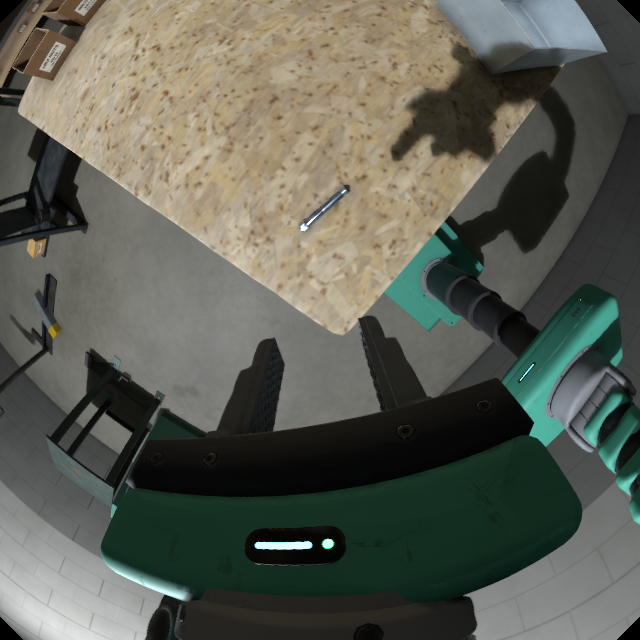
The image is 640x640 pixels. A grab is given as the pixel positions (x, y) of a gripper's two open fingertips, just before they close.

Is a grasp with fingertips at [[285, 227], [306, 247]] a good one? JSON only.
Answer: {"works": false, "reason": "misses"}

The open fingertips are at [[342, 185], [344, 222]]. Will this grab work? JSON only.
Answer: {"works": false, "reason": "slips"}

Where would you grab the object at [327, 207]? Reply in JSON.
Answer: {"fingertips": [[313, 200], [331, 218]]}

